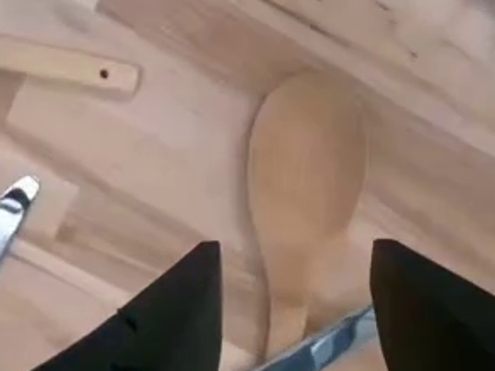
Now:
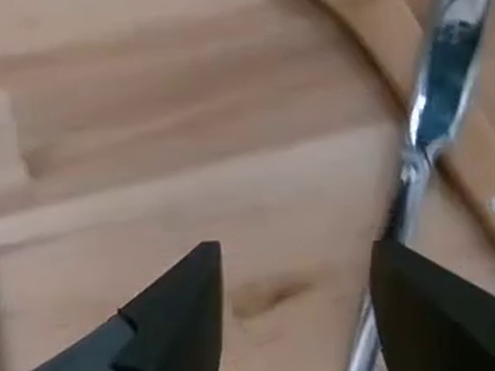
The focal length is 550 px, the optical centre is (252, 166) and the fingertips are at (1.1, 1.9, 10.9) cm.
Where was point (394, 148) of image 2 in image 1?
out of view
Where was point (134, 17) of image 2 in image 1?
[172, 208]
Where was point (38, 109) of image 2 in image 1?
[86, 209]
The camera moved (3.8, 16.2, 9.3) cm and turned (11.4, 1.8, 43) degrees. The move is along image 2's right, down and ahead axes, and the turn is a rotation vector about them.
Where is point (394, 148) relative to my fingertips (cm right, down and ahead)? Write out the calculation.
Match in image 1: out of view, so can't triangulate
Depth by eye: about 20.9 cm
Right of the camera = (x - centre x) * depth / focal length = (394 - 252) * 20.9 / 550 = 5.4 cm
Down from the camera = (y - centre y) * depth / focal length = (148 - 166) * 20.9 / 550 = -0.7 cm
Offset = (right, down, depth) - fingertips = (5.4, -0.7, 20.9) - (1.1, 1.9, 10.9) = (4.3, -2.6, 10.0) cm
Between the fingers? no
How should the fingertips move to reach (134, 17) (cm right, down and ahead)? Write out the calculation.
Match in image 1: (172, 208)
Lens distortion: small
Without the rotation = (172, 208) rotated by (-11.4, -1.8, -43) degrees = (245, 364)
Shift in y = 364 - 17 = 347 px
Pixels from centre = 364 - 166 = 198 px
Depth = (focal length * move down - pixels from centre * move ahead) / shift = (550 * 16.2 - 198 * 9.3) / 347 = (8910 - 1841.4) / 347 = 7068.6 / 347 = 20.4 cm
Right of the camera = (x - centre x) * depth / focal length = (134 - 252) * 20.4 / 550 = -4.4 cm
Down from the camera = (y - centre y) * depth / focal length = (17 - 166) * 20.4 / 550 = -5.5 cm
Offset = (right, down, depth) - fingertips = (-4.4, -5.5, 20.4) - (1.1, 1.9, 10.9) = (-5.5, -7.4, 9.5) cm
Between the fingers? no
